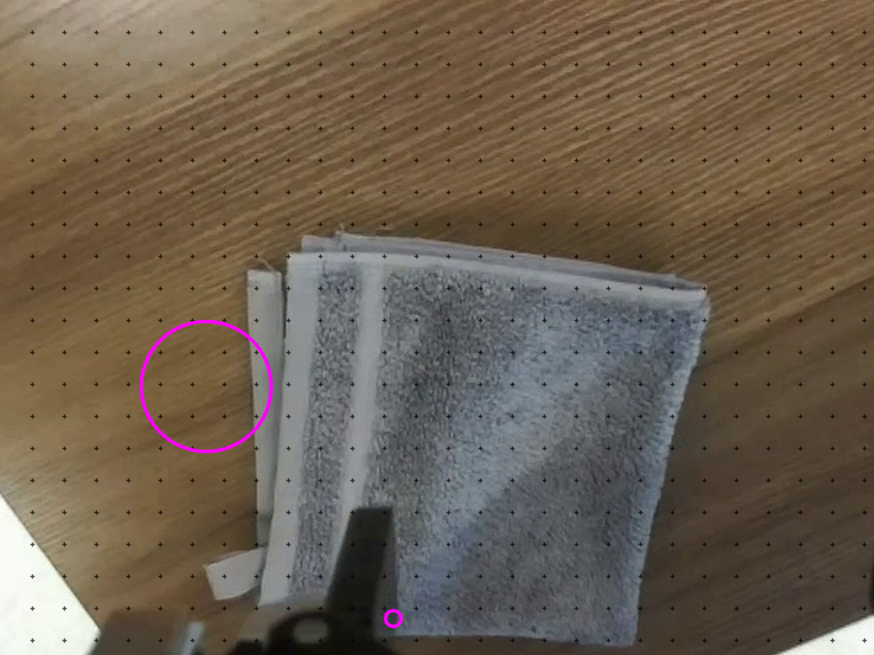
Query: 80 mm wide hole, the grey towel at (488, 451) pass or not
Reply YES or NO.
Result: NO
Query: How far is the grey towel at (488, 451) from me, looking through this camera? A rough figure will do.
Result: 391 mm
